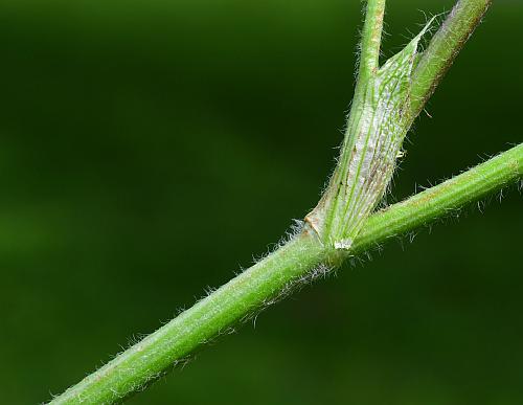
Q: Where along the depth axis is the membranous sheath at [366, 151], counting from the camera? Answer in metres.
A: 0.069 m
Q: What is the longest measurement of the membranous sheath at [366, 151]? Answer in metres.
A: 0.014 m
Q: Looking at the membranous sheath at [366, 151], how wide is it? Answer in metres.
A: 0.003 m
